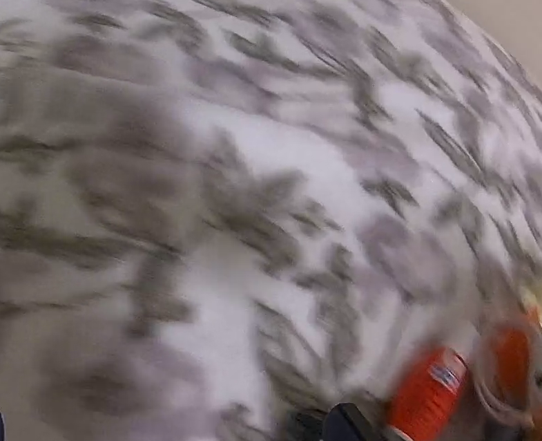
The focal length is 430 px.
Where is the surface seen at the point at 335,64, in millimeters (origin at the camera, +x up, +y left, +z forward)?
(108, -49, 282)

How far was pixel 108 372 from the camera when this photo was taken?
0.159 metres

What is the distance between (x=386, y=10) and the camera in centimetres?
34.3

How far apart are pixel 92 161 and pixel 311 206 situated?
11.4 cm

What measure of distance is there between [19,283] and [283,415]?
13.3cm

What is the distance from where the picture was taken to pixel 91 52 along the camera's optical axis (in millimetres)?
232

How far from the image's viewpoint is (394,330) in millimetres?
209

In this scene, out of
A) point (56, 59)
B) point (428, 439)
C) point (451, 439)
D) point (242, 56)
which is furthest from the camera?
point (242, 56)

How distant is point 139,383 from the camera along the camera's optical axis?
0.162 metres

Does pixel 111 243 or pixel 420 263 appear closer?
pixel 111 243

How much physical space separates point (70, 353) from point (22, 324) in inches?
1.02

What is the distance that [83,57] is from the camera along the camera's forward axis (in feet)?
0.750

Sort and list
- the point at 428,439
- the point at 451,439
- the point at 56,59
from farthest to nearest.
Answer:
the point at 56,59 > the point at 451,439 > the point at 428,439

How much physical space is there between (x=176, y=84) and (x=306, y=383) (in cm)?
17.6

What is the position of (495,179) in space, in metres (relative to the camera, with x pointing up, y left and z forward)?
(0.036, -0.168, 0.284)

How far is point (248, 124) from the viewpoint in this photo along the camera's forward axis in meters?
0.229

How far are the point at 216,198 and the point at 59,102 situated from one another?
0.335 ft

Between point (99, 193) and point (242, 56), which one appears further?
point (242, 56)

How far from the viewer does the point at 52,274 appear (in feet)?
0.556

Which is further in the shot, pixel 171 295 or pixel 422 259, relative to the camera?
pixel 422 259

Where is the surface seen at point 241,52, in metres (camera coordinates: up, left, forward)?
(0.109, 0.014, 0.262)

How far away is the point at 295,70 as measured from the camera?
0.268 m

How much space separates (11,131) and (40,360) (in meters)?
0.124
